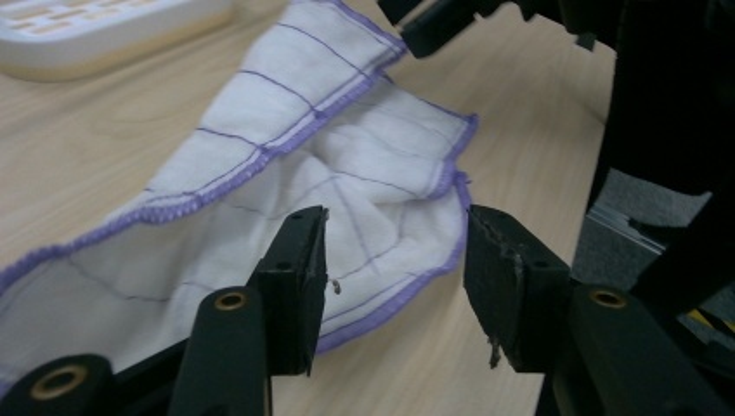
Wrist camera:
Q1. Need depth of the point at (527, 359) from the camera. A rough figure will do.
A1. 7 centimeters.

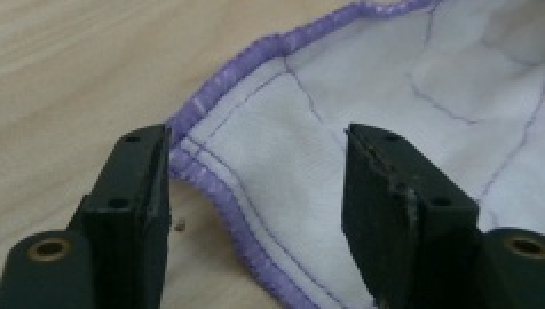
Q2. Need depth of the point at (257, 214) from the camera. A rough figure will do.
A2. 11 centimeters.

